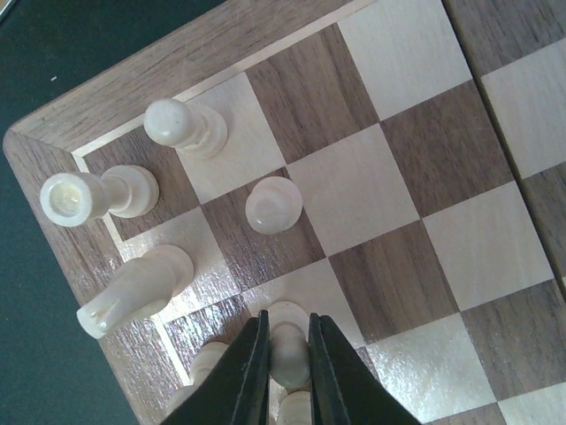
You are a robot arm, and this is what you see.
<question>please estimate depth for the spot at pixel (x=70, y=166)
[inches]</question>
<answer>Approximately 4.5 in.</answer>
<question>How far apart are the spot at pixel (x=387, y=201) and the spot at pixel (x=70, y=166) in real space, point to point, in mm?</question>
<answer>Best guess: 102 mm.</answer>
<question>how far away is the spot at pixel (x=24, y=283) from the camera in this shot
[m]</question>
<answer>Close to 0.148 m.</answer>
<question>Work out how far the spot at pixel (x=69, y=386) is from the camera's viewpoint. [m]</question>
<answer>0.151 m, roughly.</answer>
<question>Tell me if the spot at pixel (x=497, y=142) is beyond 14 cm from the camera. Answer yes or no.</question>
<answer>no</answer>
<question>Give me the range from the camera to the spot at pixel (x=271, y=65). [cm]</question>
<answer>About 10.1 cm.</answer>
